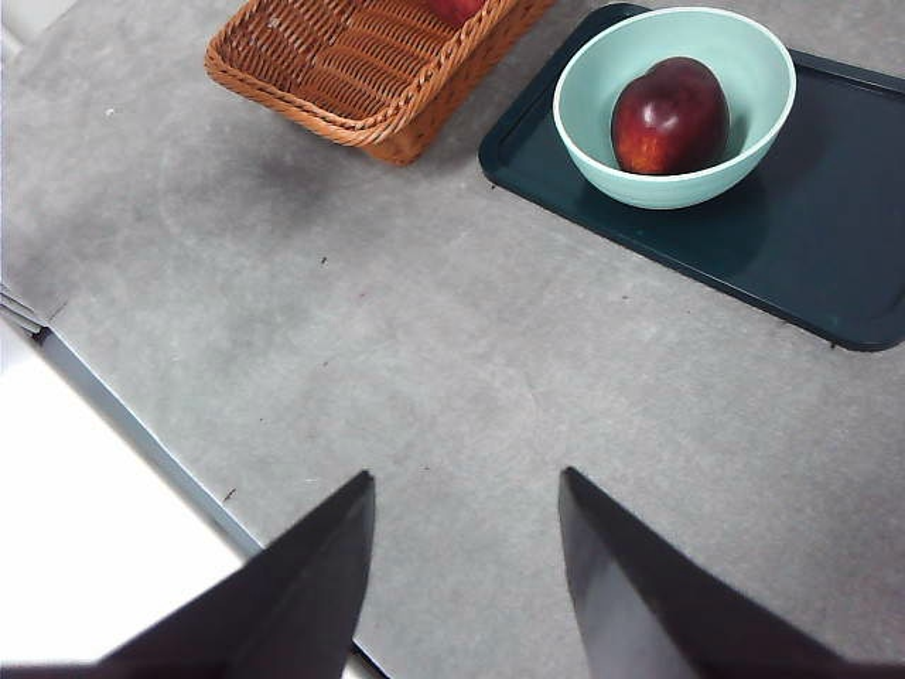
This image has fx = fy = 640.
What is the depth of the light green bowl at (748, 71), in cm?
32.0
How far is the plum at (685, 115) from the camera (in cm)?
32.8
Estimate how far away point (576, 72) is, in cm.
36.2
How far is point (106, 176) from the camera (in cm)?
52.6
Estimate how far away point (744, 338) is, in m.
0.327
